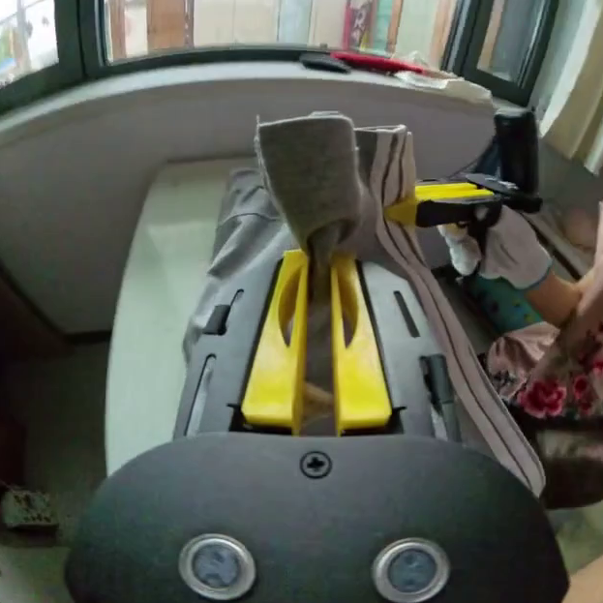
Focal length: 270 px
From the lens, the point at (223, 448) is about 0.055 meters away.
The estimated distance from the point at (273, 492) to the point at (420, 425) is 0.038 meters.
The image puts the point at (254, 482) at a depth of 0.049 meters.
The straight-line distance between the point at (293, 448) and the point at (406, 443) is 0.024 meters.
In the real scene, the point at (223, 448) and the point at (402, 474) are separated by 0.037 meters, point to point.
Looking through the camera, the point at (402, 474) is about 0.048 meters away.
